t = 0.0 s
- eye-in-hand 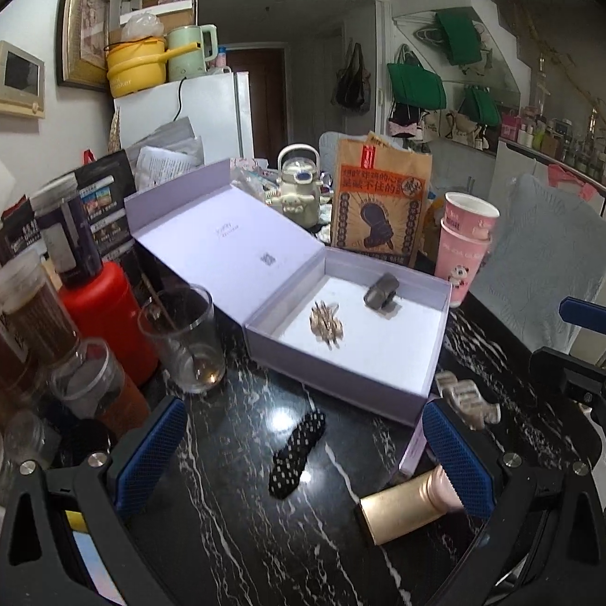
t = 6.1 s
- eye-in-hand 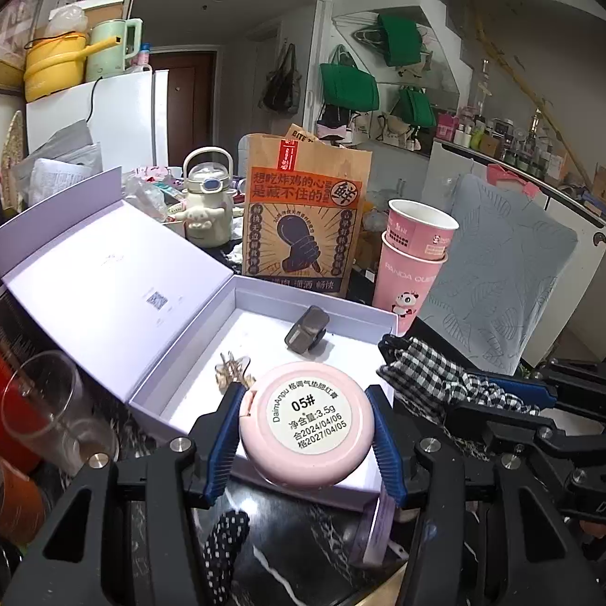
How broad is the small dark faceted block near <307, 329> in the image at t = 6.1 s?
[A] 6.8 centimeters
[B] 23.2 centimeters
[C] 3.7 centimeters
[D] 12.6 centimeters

[C] 3.7 centimeters

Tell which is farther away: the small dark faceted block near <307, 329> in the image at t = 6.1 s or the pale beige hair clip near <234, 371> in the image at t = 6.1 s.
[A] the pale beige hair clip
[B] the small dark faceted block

[B] the small dark faceted block

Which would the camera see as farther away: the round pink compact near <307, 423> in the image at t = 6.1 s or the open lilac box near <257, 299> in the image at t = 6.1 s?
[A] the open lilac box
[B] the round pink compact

[A] the open lilac box

